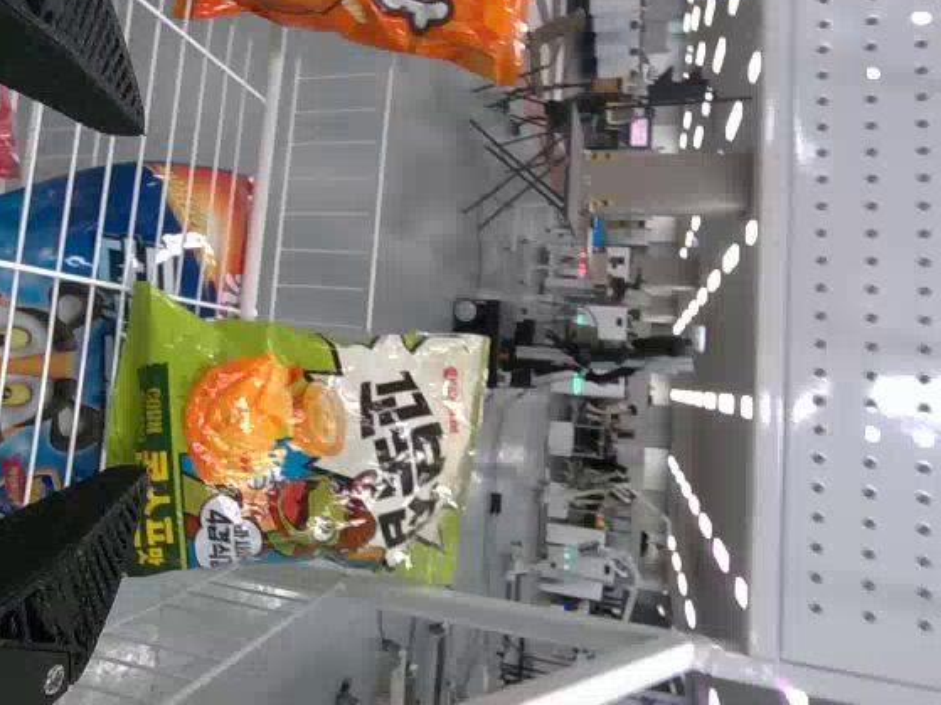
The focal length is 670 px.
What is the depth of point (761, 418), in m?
0.387
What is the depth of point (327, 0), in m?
0.418
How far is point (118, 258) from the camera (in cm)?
44.4
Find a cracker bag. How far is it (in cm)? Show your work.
Pixel: (288, 443)
Edge pixels: (109, 423), (465, 479)
Apparent size = √((465 − 109)² + (479 − 423)²) = 360 px
True size ≈ 22.3 cm
Depth = focal length × true size / apparent size = 670 × 22.3 / 360 = 41.5 cm
